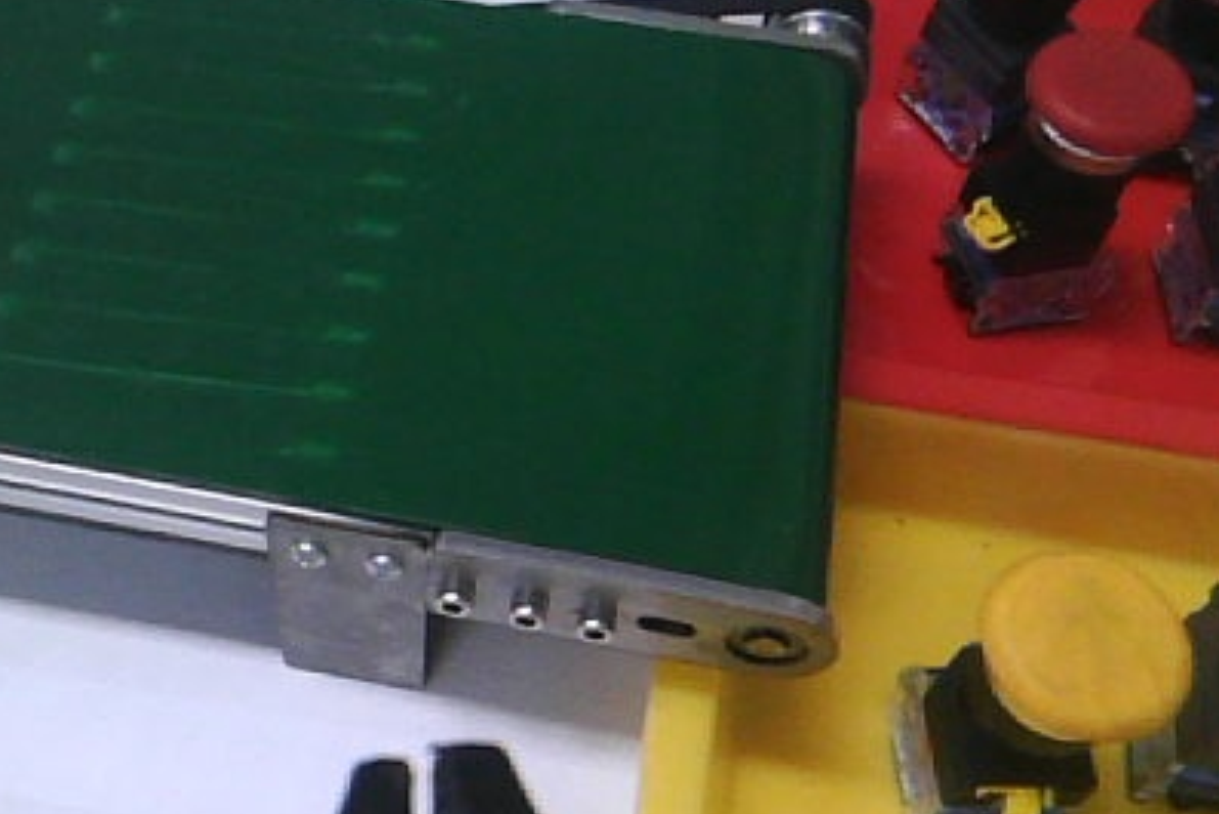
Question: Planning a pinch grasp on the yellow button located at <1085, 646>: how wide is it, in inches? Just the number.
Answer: 1.4

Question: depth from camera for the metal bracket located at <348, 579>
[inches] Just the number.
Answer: 12.3

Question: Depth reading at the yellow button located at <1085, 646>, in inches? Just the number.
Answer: 10.9

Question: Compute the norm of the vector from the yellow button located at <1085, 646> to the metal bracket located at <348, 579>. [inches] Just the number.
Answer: 5.5

